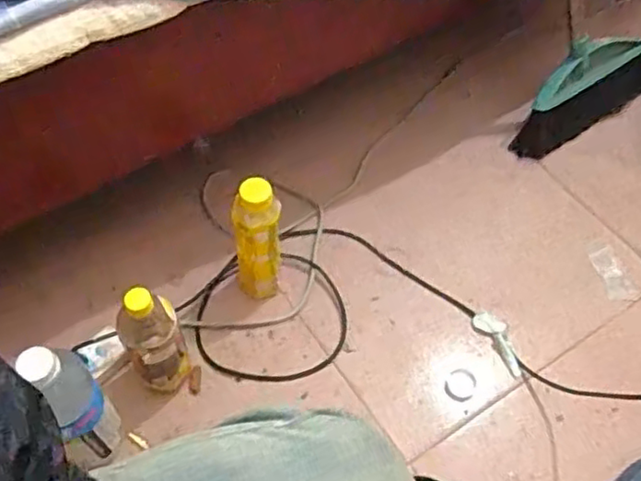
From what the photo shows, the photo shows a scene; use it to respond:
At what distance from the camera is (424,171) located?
1.069 meters

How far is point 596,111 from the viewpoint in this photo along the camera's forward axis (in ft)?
3.716

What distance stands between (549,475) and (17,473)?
696 millimetres

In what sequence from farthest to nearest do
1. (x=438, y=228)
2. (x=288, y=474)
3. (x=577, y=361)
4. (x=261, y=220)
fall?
(x=438, y=228) > (x=577, y=361) > (x=261, y=220) > (x=288, y=474)

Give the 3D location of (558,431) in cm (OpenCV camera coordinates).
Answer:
(30.7, 24.7, 84.8)

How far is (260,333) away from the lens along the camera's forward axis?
0.910 metres

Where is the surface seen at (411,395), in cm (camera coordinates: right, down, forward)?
(12.0, 20.6, 86.4)

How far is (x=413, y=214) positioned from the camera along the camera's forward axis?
1.025 meters

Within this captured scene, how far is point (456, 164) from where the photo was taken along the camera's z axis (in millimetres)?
1083

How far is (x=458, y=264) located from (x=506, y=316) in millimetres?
105

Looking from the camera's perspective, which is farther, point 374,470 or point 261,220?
point 261,220

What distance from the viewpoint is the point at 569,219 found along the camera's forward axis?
103.2 centimetres

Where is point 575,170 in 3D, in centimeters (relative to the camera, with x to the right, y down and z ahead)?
(41.7, -11.5, 108.2)

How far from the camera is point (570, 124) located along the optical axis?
1.114m

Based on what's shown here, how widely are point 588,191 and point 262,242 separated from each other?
564 mm

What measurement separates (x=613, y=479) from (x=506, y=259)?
1.079ft

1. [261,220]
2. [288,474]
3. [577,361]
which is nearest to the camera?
[288,474]

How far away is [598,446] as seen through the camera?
836 millimetres

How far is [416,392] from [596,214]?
42.7 centimetres

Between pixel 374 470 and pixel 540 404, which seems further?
pixel 540 404

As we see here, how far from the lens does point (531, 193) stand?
1060 mm

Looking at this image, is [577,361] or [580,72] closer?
[577,361]

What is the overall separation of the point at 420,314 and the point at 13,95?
0.596 m
